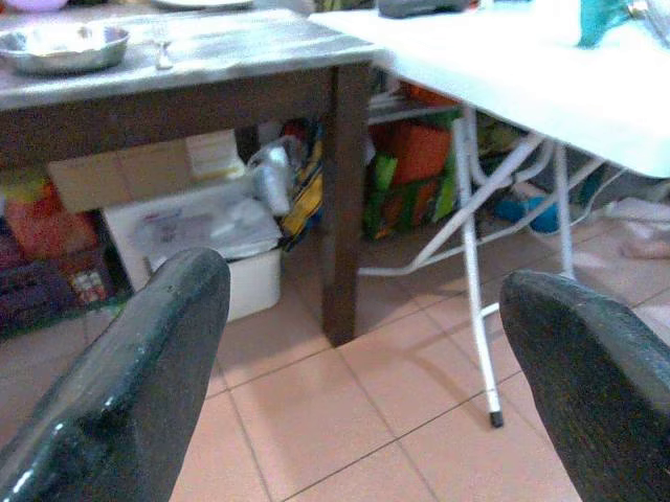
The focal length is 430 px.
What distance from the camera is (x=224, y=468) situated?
32.79 inches

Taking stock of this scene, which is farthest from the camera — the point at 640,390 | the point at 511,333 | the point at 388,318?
the point at 388,318

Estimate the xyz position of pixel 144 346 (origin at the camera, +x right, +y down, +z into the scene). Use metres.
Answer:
(-0.029, 0.014, 0.063)

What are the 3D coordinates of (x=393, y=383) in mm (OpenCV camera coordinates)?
(124, 306, 983)

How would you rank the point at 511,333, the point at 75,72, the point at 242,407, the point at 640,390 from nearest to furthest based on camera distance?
1. the point at 640,390
2. the point at 511,333
3. the point at 75,72
4. the point at 242,407

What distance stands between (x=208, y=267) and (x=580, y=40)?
0.736 meters

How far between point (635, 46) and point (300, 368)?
34.50 inches

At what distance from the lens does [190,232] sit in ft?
3.247

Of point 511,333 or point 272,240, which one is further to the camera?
point 272,240

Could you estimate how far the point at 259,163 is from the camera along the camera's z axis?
118.3 centimetres

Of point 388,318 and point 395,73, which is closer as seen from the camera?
point 395,73

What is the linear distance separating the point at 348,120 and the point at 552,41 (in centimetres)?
33.3

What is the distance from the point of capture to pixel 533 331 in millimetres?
88

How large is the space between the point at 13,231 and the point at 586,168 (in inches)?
53.45

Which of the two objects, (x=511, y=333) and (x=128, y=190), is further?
(x=128, y=190)

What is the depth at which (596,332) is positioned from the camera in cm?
7.0

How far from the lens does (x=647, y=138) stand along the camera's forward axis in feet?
1.298

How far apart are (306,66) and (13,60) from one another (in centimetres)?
33.9

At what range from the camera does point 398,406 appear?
36.95 inches

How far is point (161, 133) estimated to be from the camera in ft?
1.884

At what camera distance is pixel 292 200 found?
1.144 metres

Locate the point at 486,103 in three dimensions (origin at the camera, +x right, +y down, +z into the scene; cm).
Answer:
(18.9, -19.0, 54.7)

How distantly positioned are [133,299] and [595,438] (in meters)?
0.081
